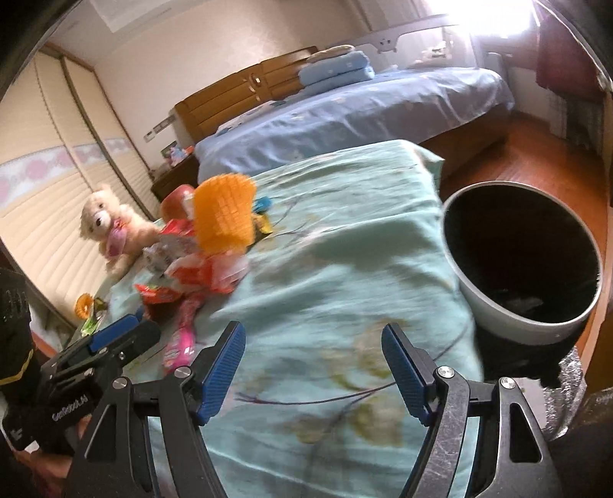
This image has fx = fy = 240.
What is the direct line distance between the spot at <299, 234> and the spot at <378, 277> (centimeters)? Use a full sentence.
The vector from the spot at <299, 234> to the spot at <378, 277> has a length of 10.8 cm.

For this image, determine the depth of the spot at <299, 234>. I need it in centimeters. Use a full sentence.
The spot at <299, 234> appears at a camera distance of 24.9 cm.

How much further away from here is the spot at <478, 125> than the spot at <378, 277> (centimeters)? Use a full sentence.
Relative to the camera, the spot at <478, 125> is deeper than the spot at <378, 277> by 63.6 cm.

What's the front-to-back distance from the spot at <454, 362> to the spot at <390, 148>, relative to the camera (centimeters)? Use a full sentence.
In this image, the spot at <390, 148> is behind the spot at <454, 362> by roughly 20.8 cm.

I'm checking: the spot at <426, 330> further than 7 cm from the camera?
Yes

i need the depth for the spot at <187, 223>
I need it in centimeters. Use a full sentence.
As far as I can tell, the spot at <187, 223> is 28.3 cm from the camera.

